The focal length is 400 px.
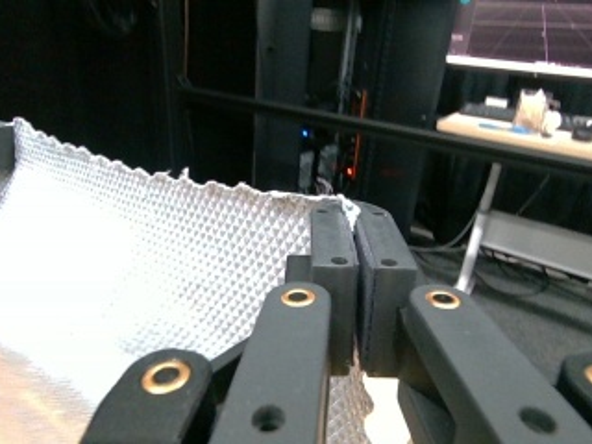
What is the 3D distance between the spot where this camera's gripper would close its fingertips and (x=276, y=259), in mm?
61

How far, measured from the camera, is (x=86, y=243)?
0.204 m

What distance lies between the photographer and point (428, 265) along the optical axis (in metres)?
1.787

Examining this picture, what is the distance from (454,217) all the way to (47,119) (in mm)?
1654

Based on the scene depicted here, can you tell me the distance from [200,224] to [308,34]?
4.438ft

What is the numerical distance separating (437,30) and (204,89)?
0.774m

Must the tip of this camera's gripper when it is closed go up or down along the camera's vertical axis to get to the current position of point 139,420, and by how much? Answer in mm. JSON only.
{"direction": "down", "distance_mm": 18}

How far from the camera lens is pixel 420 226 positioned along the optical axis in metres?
2.038

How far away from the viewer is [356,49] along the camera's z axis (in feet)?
6.181

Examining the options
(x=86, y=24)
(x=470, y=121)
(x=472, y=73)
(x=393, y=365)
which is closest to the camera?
(x=393, y=365)

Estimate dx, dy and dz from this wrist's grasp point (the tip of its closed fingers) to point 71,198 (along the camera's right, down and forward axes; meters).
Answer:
(-0.127, -0.020, 0.094)

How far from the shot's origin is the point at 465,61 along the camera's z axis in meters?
1.286

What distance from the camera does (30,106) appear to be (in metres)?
1.206

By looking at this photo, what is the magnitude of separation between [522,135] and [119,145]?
128.5cm

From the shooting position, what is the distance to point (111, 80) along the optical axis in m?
1.347

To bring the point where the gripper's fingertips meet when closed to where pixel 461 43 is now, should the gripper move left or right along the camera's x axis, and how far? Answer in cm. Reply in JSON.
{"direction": "right", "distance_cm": 52.5}

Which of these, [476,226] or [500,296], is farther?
[500,296]

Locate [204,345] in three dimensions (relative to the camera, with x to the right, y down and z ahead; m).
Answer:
(-0.041, 0.056, 0.184)

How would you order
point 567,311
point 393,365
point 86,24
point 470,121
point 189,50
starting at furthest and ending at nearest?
point 567,311 > point 189,50 > point 86,24 > point 470,121 > point 393,365

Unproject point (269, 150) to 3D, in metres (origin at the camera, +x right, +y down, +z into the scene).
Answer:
(-0.101, -0.274, 1.553)

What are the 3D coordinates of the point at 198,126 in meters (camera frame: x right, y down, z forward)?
(-0.354, -0.350, 1.491)

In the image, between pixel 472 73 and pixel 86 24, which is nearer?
pixel 86 24

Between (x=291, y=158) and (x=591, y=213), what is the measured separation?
1223 mm

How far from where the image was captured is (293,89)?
4.815 feet

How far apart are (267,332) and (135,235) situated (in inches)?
5.86

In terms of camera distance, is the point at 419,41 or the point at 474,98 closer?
the point at 419,41

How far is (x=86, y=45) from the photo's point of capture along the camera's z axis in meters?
1.249
